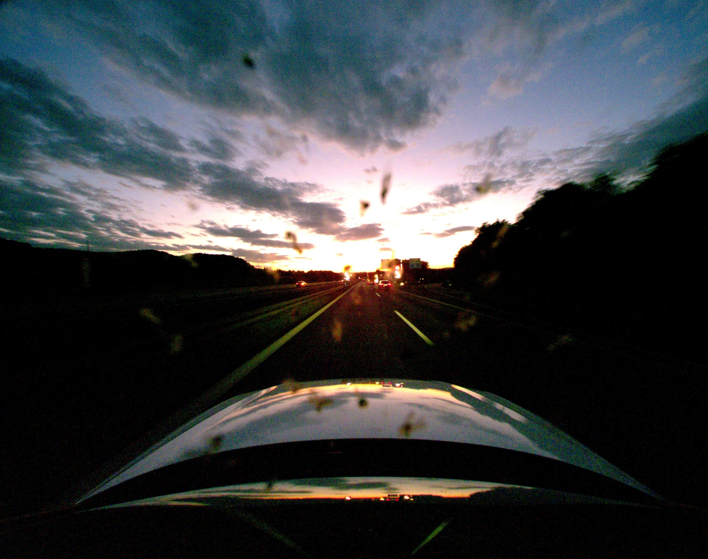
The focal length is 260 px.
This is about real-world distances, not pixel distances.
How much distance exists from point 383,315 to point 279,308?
4.19 metres

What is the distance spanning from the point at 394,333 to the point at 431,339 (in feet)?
3.78

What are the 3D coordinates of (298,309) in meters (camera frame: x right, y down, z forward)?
(-2.98, 1.53, 13.05)

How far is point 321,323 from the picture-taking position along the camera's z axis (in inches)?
369

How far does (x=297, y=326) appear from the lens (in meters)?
8.69

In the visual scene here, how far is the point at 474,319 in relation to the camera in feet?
31.9

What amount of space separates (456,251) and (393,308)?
61928 millimetres

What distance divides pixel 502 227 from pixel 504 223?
1075mm

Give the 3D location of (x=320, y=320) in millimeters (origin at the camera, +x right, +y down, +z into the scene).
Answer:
(-1444, 1600, 10007)

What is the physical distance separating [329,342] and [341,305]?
932 cm

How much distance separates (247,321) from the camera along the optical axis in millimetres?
6855

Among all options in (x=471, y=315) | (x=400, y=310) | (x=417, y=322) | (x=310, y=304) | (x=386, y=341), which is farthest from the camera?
(x=310, y=304)

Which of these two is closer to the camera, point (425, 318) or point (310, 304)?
point (425, 318)

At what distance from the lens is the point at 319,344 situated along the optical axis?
6248 millimetres

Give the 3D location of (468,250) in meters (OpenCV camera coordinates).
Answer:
(28.27, -7.09, 68.15)

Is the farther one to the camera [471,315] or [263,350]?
[471,315]

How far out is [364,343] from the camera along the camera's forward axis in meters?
6.35

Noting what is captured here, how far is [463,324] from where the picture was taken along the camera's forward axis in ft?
28.4

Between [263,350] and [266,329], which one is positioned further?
[266,329]

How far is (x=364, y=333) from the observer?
24.6ft

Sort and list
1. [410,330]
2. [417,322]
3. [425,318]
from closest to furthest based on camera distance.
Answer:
[410,330]
[417,322]
[425,318]

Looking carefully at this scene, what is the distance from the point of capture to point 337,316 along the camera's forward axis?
11089 mm

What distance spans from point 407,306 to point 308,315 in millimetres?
5668
